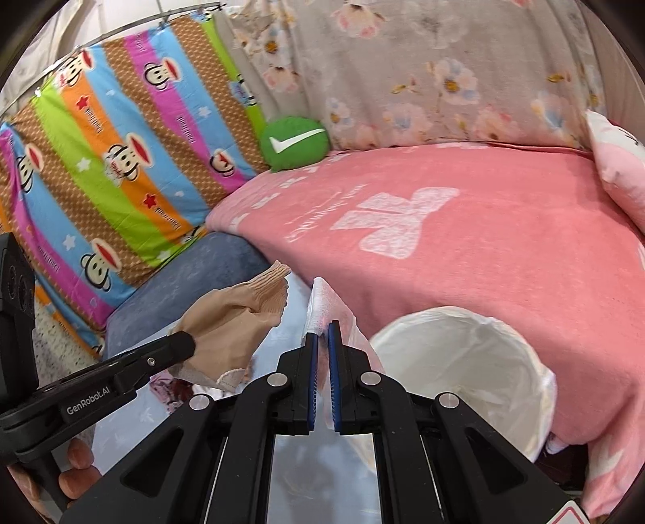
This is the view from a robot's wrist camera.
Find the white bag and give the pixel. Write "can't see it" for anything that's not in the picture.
(463, 362)
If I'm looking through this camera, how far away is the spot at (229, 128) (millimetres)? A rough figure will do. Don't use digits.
one thousand eight millimetres
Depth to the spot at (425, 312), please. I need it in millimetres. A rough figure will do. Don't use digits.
three hundred twenty millimetres
